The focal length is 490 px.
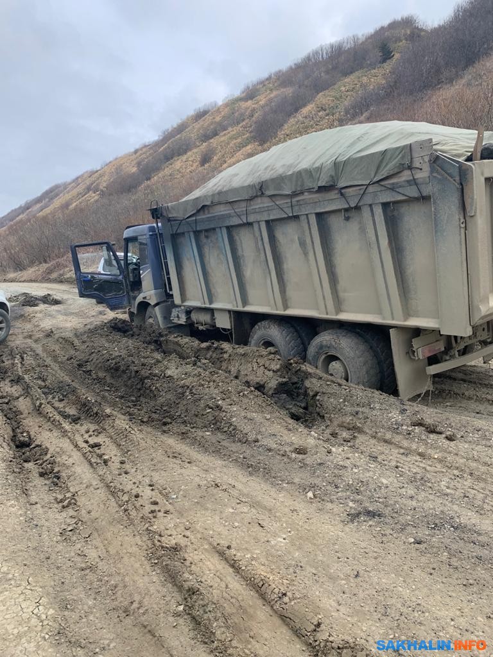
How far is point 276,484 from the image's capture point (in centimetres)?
408

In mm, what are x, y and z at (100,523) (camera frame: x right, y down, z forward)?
(-1127, 1504, 3748)

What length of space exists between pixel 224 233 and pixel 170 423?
10.4 feet

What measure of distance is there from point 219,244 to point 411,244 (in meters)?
3.38

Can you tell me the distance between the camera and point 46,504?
13.6 feet

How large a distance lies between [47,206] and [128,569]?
7671 cm

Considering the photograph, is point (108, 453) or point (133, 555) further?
point (108, 453)

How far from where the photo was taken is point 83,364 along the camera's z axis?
842 cm

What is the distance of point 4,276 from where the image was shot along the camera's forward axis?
2953 cm

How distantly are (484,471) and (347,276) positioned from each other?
267cm

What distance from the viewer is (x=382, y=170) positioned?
5008 mm

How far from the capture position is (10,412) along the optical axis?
654 centimetres

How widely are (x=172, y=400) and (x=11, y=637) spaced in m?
3.59

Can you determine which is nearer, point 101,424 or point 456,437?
point 456,437

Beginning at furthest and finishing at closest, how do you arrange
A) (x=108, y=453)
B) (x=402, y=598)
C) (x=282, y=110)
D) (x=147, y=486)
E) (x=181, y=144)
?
1. (x=181, y=144)
2. (x=282, y=110)
3. (x=108, y=453)
4. (x=147, y=486)
5. (x=402, y=598)

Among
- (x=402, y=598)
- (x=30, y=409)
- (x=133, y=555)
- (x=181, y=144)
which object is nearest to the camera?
(x=402, y=598)

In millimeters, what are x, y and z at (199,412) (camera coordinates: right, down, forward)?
(-543, 977, 5660)

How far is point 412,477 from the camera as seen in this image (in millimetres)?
3945

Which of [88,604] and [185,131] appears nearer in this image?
[88,604]

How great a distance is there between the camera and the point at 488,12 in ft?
87.0

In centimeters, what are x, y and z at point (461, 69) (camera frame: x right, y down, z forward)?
(1085, -1304, 2445)

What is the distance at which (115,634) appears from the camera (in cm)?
264

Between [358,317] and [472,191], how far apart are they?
192cm
